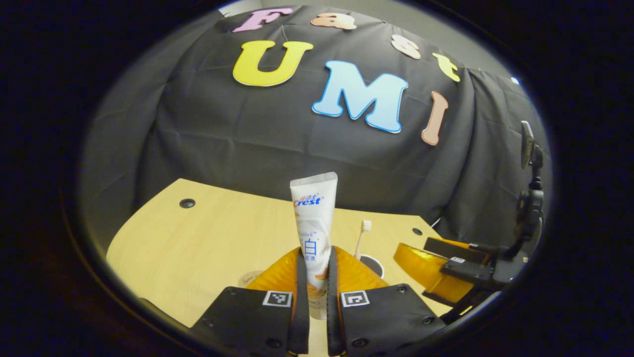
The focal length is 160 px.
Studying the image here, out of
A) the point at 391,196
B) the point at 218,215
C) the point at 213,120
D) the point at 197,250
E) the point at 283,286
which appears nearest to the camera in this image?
the point at 283,286

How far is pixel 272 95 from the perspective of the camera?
57.4 cm

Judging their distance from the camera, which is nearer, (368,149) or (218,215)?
(218,215)

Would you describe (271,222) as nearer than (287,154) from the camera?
Yes

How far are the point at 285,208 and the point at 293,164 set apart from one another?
9.03 inches

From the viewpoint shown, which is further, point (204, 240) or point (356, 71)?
point (356, 71)

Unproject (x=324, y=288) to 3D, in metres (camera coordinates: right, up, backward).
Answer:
(0.005, -0.089, -0.094)

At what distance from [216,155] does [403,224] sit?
3.216 feet

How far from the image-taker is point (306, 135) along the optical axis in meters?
0.650

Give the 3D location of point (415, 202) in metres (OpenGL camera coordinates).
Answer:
(0.580, -0.125, -0.803)

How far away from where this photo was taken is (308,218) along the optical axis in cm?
10.4

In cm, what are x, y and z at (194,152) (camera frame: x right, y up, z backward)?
(-63.3, 18.3, -62.1)

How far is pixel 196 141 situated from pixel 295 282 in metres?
0.850

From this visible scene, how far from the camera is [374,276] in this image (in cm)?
8.3

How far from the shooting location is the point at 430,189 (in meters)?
0.778

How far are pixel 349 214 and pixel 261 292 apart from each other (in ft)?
2.047

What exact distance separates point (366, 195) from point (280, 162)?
0.453 metres

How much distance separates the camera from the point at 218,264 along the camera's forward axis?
0.274 metres

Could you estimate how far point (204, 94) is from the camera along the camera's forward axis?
1.681 feet

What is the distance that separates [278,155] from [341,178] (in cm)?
30.9

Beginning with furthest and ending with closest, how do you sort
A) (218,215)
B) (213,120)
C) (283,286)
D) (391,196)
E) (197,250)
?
(391,196) → (213,120) → (218,215) → (197,250) → (283,286)

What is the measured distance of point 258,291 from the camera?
0.061 metres

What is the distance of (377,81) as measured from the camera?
0.572 m
